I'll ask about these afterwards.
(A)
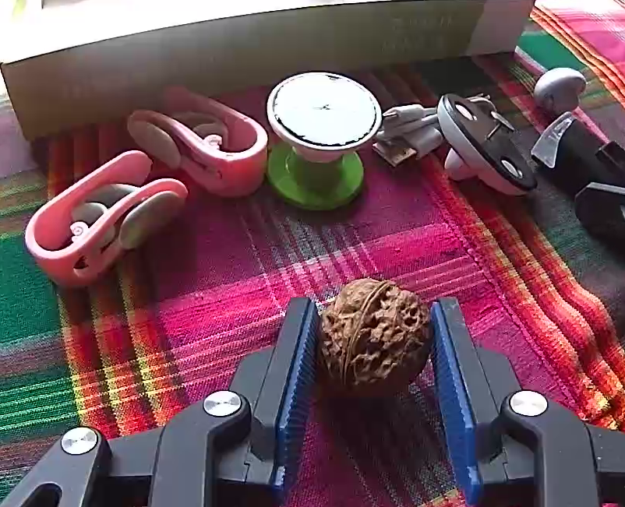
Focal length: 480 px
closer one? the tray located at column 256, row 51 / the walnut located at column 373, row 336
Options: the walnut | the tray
the walnut
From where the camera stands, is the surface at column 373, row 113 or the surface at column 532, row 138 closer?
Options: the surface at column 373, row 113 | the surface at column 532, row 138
the surface at column 373, row 113
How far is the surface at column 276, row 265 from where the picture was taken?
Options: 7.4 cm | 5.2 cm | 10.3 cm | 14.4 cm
14.4 cm
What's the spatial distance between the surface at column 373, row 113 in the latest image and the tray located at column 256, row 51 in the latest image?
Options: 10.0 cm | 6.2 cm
6.2 cm
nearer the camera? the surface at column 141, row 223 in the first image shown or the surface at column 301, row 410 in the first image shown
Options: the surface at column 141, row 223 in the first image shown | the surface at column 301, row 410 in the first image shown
the surface at column 301, row 410 in the first image shown
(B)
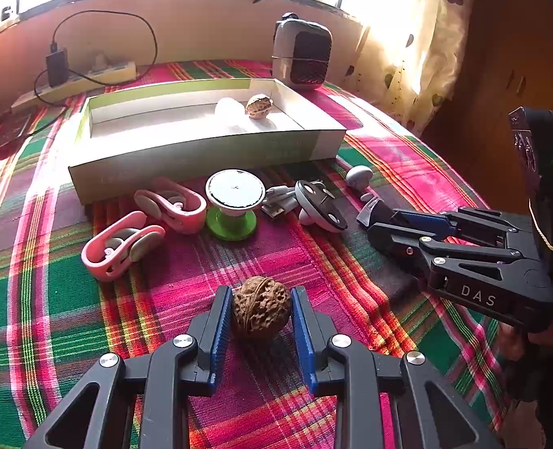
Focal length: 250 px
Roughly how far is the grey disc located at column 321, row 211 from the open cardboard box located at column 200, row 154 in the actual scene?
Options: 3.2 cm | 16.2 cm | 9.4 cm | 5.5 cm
9.4 cm
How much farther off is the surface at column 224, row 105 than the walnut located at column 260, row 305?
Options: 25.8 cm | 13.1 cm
13.1 cm
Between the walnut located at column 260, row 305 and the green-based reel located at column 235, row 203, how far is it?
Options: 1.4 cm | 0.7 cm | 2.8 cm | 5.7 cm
5.7 cm
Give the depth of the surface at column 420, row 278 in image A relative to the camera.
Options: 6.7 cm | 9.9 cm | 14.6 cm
14.6 cm
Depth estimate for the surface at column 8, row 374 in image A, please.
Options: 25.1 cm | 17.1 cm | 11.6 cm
11.6 cm
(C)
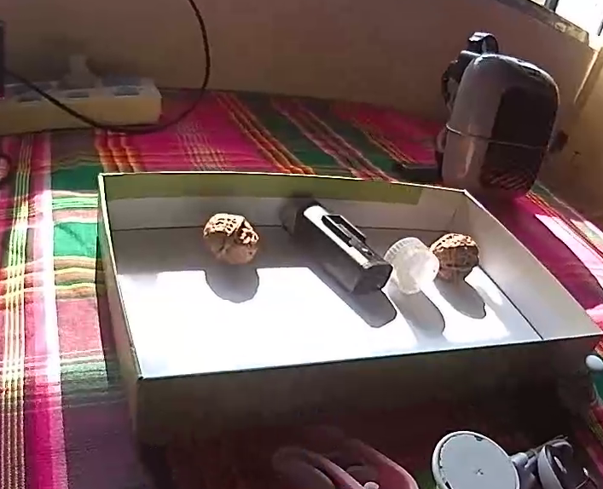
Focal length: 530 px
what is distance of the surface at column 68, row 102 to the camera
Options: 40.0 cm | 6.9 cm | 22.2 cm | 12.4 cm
40.0 cm
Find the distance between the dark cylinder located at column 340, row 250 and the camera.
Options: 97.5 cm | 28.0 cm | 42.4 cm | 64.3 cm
28.0 cm
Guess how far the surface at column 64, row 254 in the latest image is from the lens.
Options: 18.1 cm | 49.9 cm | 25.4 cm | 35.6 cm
25.4 cm
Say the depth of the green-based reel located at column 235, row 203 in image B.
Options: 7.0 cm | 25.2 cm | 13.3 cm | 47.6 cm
13.3 cm
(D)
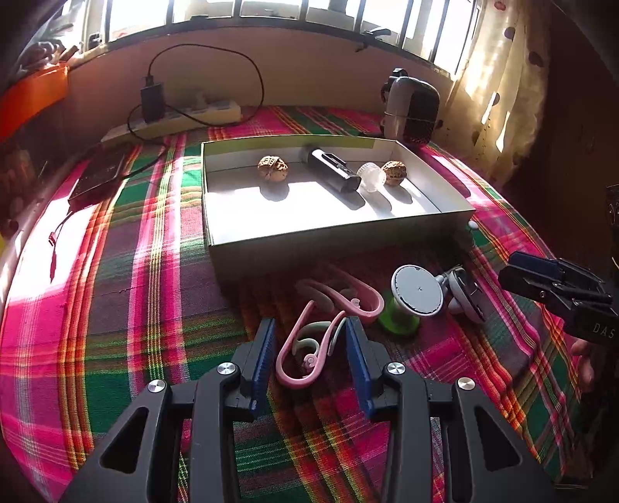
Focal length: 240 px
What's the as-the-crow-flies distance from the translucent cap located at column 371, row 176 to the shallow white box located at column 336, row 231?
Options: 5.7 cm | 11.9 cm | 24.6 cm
11.9 cm
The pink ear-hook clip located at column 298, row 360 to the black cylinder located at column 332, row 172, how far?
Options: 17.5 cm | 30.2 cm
17.5 cm
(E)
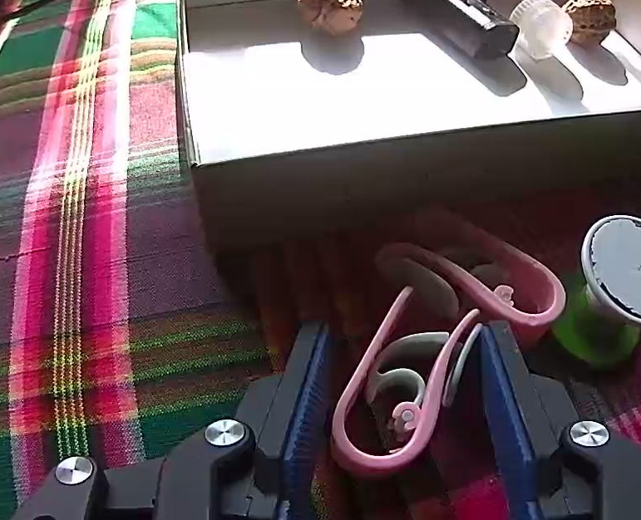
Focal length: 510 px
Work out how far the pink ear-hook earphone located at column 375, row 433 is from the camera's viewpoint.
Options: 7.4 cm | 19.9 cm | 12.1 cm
12.1 cm
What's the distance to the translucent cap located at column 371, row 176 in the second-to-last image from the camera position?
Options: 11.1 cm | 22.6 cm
22.6 cm
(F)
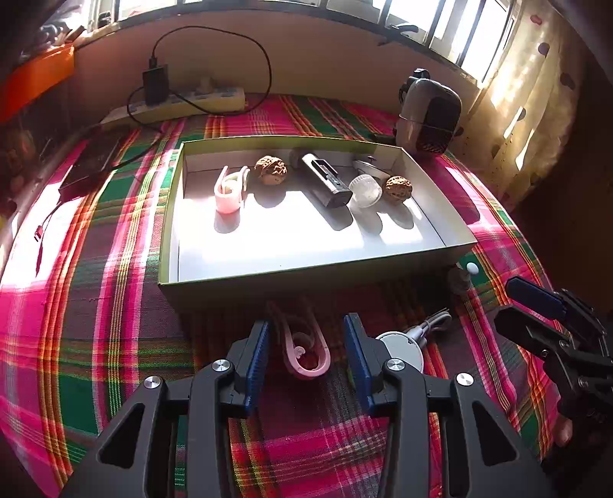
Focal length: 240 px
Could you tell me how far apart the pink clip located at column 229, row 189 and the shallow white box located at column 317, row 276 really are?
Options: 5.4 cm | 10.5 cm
10.5 cm
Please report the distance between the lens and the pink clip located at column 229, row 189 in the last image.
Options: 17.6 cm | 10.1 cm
17.6 cm
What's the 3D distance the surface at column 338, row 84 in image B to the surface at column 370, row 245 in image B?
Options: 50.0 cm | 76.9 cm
76.9 cm
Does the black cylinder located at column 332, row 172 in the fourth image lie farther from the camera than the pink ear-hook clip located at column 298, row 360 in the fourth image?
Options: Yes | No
Yes
